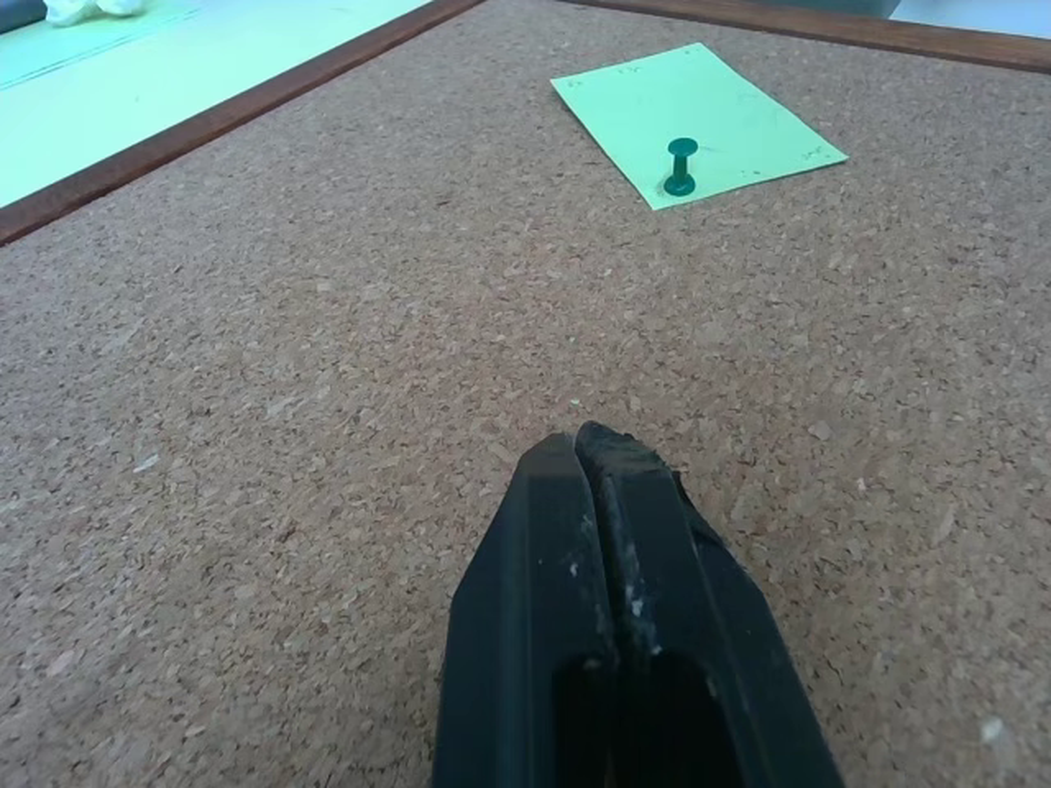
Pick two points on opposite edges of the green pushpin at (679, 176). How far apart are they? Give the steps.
Actual size ≈ 1.4 cm
Opposite edges: (679, 196), (681, 139)
Size in pixels = √((681 - 679)² + (196 - 139)²) = 57 px
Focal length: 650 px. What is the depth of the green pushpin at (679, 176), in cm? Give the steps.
Depth = focal length × actual size / size in pixels = 650 × 1.4 / 57 = 16.0 cm
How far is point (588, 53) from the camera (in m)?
0.225
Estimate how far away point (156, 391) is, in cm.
13.3
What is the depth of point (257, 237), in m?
0.167
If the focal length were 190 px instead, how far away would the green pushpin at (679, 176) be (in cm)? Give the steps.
Depth = focal length × actual size / size in pixels = 190 × 1.4 / 57 = 4.7 cm
